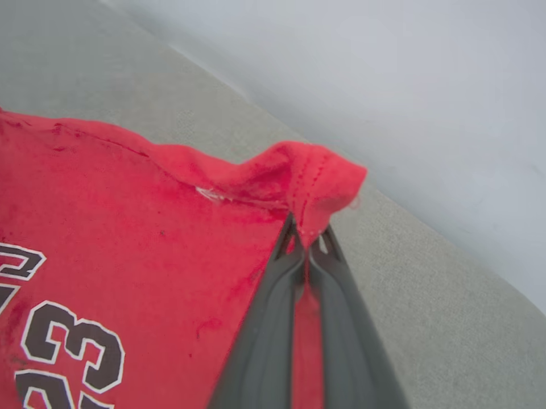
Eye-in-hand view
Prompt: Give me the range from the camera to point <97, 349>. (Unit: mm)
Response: 220

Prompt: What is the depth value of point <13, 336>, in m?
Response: 0.214

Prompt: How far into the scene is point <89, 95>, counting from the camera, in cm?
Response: 36.6

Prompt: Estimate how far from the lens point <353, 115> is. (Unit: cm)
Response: 47.5

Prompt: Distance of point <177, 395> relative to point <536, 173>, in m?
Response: 0.494

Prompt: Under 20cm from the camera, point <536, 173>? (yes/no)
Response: No

